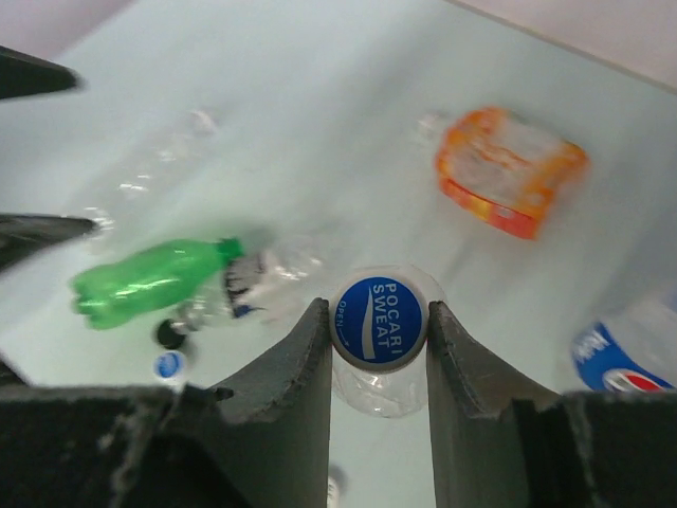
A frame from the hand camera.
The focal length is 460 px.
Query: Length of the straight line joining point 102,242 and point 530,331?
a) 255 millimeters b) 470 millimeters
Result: b)
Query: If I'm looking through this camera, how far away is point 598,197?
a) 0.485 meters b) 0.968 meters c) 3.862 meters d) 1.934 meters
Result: a)
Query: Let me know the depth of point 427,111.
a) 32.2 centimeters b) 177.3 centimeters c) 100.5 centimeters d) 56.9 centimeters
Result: d)
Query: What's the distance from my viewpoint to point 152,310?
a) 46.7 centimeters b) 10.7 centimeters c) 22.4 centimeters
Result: a)
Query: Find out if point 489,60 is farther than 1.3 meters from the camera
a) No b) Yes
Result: a)
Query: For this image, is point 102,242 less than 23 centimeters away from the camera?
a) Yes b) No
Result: b)
